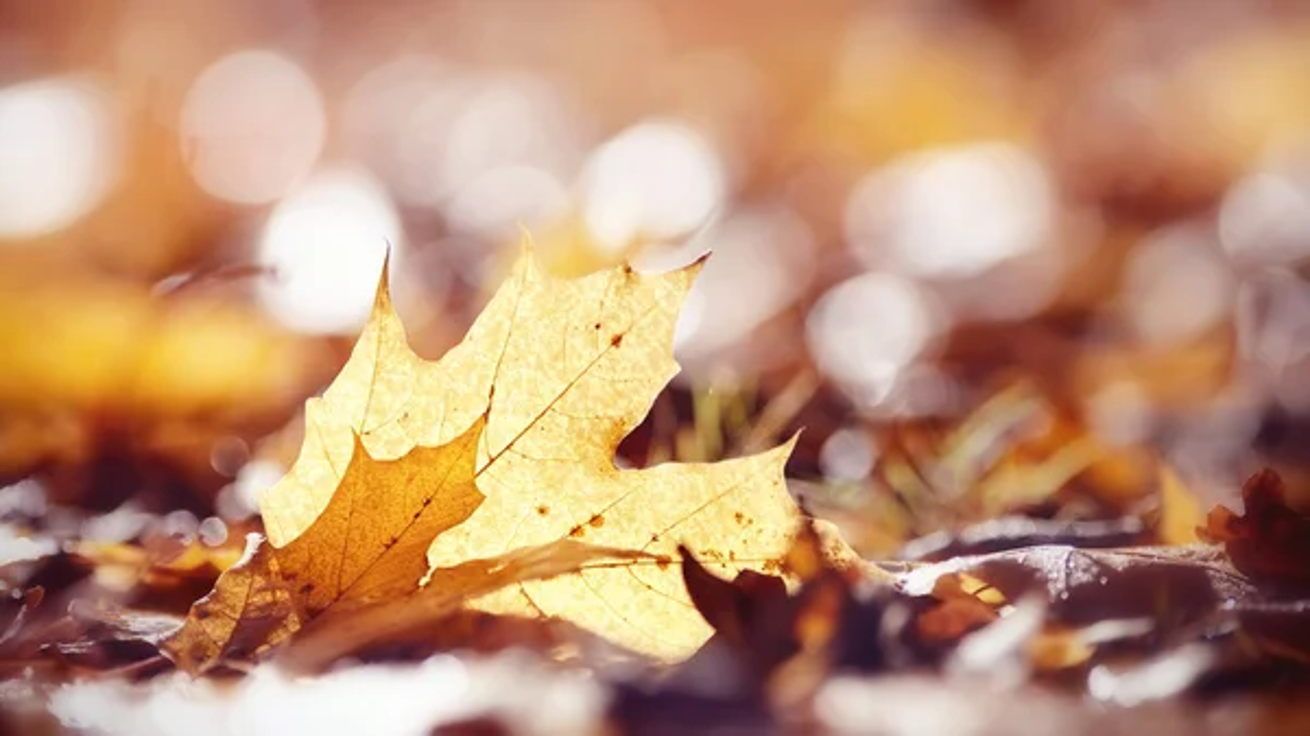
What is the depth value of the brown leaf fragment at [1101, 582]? 0.414 m.
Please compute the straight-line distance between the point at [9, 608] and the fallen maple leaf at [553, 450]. 0.115 m.
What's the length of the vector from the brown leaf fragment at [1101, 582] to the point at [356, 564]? 0.147 m.
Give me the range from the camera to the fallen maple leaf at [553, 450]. 0.429 m.
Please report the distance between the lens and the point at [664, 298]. 0.427 m.
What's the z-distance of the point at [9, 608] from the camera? 0.429 m.
